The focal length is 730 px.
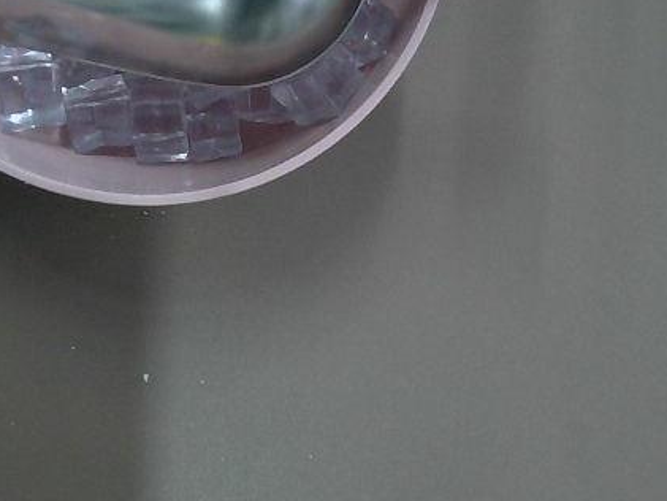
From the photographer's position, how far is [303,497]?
34.4 cm

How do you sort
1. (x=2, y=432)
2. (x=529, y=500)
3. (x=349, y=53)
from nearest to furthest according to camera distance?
(x=349, y=53) → (x=2, y=432) → (x=529, y=500)

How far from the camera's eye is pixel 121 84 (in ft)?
0.895

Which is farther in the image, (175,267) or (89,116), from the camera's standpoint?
(175,267)

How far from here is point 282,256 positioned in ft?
1.101

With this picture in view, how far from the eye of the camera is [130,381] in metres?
0.334

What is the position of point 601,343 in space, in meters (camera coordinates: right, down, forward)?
(0.127, 0.044, 0.350)

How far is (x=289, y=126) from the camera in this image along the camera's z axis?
0.275 metres

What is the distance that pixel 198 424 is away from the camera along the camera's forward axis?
33.8cm

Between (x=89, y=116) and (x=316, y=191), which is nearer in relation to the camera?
(x=89, y=116)

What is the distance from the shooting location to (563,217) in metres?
0.345

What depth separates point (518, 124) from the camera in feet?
1.115

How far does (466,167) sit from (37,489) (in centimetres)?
24.5

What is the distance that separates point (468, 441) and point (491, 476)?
21mm

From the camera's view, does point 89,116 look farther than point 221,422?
No

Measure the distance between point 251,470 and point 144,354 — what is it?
7.3 centimetres

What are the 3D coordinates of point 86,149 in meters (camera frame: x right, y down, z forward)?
(-0.094, -0.038, 0.278)

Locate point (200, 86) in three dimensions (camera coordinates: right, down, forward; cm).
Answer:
(-5.0, -6.2, 27.5)

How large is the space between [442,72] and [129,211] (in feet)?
0.513

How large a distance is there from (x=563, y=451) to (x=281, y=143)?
0.667 ft

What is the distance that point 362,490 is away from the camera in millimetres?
346

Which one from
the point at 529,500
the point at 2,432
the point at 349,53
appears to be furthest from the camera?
the point at 529,500

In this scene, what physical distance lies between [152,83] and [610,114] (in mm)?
209
